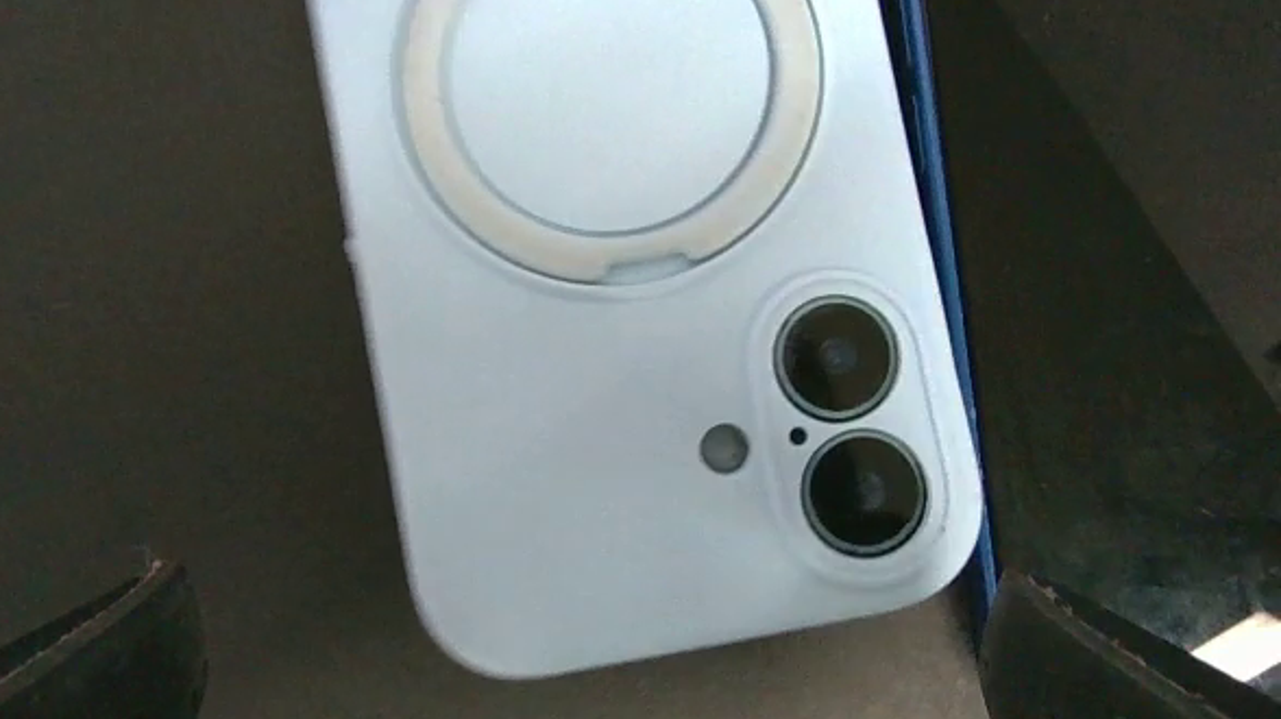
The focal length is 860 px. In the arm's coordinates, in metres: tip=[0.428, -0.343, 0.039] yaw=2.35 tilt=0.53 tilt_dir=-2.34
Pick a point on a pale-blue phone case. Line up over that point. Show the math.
Pale-blue phone case: pixel (584, 236)
Going straight down, the gripper lands at: (593, 598)
Error right in the picture ≈ -0.002 m
Error up in the picture ≈ 0.045 m
Picture right, in the arm's axes = (cos(yaw), sin(yaw)) = (cos(2.35), sin(2.35)) = (-0.703, 0.711)
Picture up, in the arm's axes = (-sin(yaw), cos(yaw)) = (-0.711, -0.703)
Move = error right × picture right + error up × picture up = -0.002 × (-0.703, 0.711) + 0.045 × (-0.711, -0.703) = (-0.031, -0.033) m
New position = tip + move = (0.428, -0.343) + (-0.031, -0.033) = (0.397, -0.376) m
Distance to move = √((-0.031)² + (-0.033)²) = 0.045 m
Lined up before moving (within 0.02 m)? 0.045 ≥ 0.02, so no
